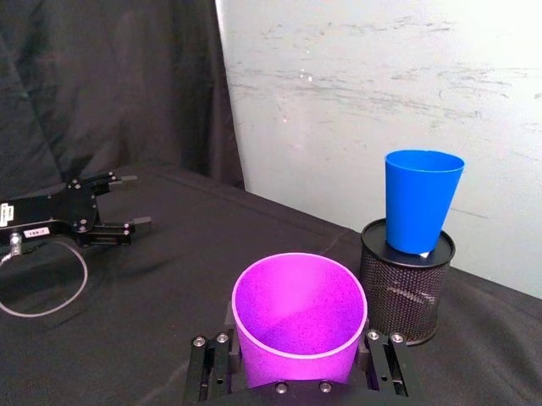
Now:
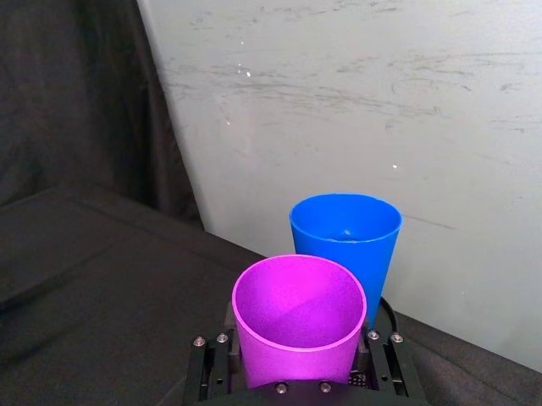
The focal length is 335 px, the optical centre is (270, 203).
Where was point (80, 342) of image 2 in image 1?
[190, 265]
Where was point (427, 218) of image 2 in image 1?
[461, 208]
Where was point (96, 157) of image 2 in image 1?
[170, 142]
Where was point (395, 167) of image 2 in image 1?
hidden
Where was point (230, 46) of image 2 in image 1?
[296, 54]
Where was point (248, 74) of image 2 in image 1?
[310, 78]
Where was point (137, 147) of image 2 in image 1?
[202, 137]
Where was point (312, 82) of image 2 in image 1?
[368, 87]
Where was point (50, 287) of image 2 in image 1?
[154, 230]
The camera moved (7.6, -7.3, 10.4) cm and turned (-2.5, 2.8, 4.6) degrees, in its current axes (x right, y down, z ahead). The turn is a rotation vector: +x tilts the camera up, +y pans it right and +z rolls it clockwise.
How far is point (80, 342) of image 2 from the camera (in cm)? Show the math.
In image 1: (190, 265)
Lens distortion: small
Without the rotation = (190, 265) rotated by (2.5, -2.8, -4.6) degrees = (178, 258)
Disparity in x = 178 - 80 = 98 px
Pixels from centre = 178 - 270 = -92 px
Depth = (focal length * move right - pixels from centre * move ahead) / disparity = (335 * 7.6 - (-92) * 10.4) / 98 = (2546 - (-956.8)) / 98 = 3502.8 / 98 = 35.7 cm
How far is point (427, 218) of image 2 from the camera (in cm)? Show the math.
In image 1: (461, 208)
Lens distortion: small
Without the rotation = (461, 208) rotated by (2.5, -2.8, -4.6) degrees = (439, 179)
Disparity in y = 179 - 218 = -39 px
Pixels from centre = 179 - 203 = -24 px
Depth = (focal length * move down - pixels from centre * move ahead) / disparity = (335 * (-7.3) - (-24) * 10.4) / (-39) = (-2445.5 - (-249.6)) / (-39) = -2195.9 / (-39) = 56.3 cm
